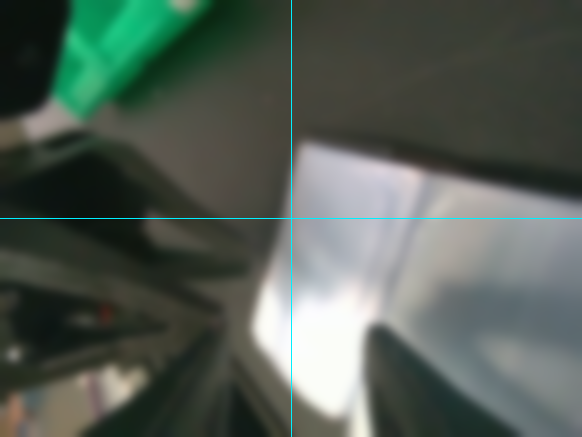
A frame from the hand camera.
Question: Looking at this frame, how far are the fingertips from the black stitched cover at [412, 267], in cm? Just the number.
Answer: 5.4

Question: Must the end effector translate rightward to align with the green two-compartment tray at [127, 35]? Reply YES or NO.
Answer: NO

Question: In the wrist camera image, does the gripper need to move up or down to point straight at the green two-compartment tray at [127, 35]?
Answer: up

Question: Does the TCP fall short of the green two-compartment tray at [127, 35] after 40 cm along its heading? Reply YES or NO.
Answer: NO

